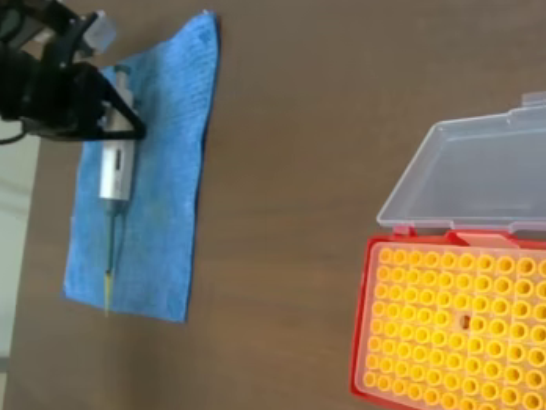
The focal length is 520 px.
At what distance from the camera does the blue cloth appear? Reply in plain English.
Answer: Roughly 54.5 cm from the viewpoint.
